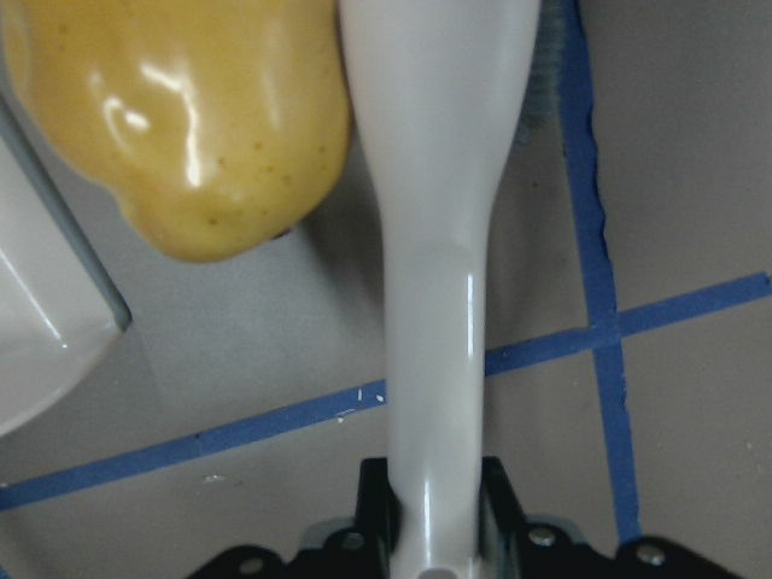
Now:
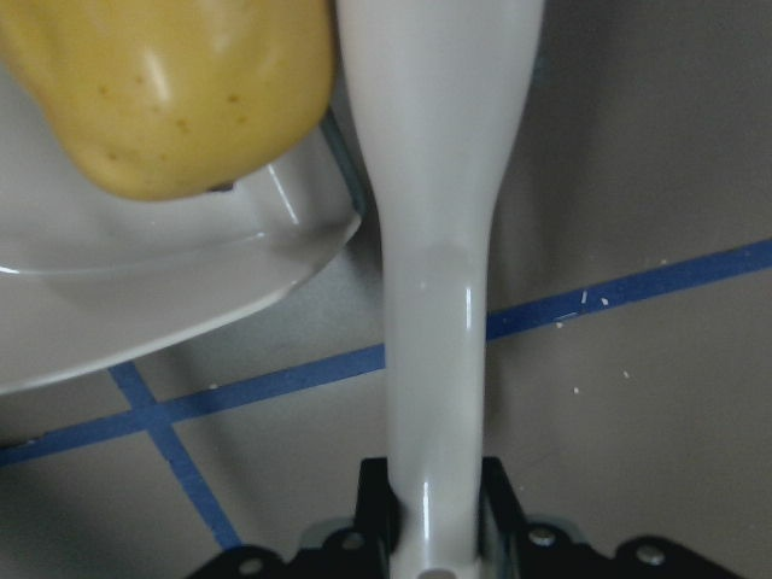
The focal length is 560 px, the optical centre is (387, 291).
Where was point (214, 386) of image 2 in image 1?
[4, 485]
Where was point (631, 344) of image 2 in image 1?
hidden
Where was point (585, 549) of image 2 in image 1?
on the gripper
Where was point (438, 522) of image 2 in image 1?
moved
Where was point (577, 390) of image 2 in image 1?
hidden
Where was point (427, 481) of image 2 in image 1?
moved
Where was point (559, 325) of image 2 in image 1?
[340, 419]
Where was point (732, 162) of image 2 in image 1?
hidden
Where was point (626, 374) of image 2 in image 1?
hidden
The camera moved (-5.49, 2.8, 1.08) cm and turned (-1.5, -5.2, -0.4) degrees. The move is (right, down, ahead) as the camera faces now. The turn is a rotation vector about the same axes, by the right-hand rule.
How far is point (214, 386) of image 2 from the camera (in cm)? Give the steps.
Match in image 1: (4, 485)
Lens distortion: small
With the camera's turn undone = (4, 485) rotated by (1.5, 5.2, 0.4) degrees = (76, 456)
Disparity in x = 76 - 214 = -138 px
Pixels from centre = 76 - 387 = -311 px
Depth = (focal length * move right - pixels from centre * move ahead) / disparity = (560 * (-5.49) - (-311) * 1.08) / (-138) = (-3074.4 - (-335.88)) / (-138) = -2738.52 / (-138) = 19.8 cm
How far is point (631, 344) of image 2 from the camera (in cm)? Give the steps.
Match in image 1: hidden, so can't triangulate
Depth ≈ 18.6 cm
